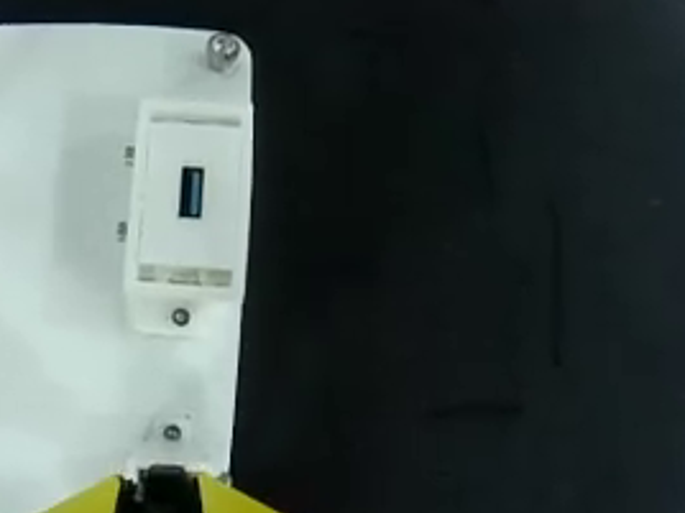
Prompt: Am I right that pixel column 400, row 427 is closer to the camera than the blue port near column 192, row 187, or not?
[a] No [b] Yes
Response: a

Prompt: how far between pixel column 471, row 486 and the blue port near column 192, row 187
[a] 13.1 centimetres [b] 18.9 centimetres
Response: a

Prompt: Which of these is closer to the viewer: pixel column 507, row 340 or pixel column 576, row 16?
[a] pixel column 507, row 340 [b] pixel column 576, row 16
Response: a

